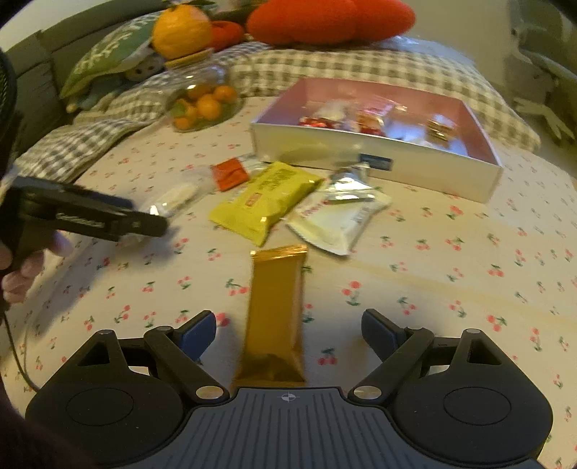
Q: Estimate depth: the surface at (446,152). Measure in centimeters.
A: ~19.9 cm
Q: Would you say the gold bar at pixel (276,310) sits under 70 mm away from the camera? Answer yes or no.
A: no
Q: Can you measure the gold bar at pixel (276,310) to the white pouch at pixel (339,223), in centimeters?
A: ~7.8 cm
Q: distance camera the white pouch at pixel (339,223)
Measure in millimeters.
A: ~191 mm
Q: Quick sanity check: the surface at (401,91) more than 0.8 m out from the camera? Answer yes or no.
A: no
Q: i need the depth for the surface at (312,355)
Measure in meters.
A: ~0.151 m
